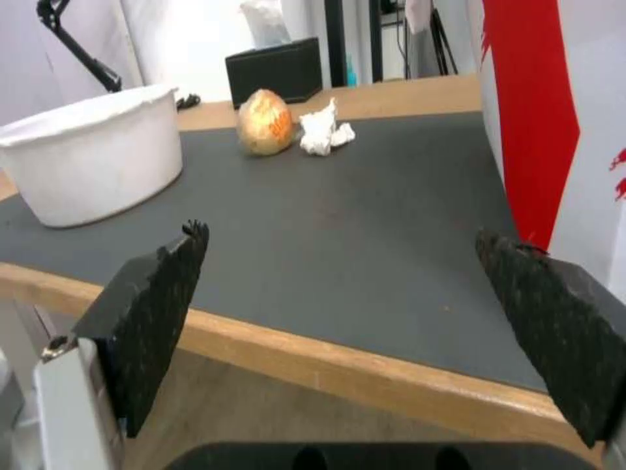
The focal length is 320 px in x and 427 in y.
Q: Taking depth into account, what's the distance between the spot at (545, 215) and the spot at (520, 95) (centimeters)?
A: It comes to 4.8 centimeters.
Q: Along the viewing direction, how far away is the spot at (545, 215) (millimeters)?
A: Roughly 163 millimeters from the viewpoint.
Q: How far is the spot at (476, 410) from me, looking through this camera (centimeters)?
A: 15.7 centimeters, roughly.
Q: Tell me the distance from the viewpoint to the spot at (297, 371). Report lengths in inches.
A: 8.2 inches.
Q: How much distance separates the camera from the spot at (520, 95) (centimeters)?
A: Maybe 16.4 centimeters.
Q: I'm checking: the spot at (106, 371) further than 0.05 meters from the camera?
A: Yes
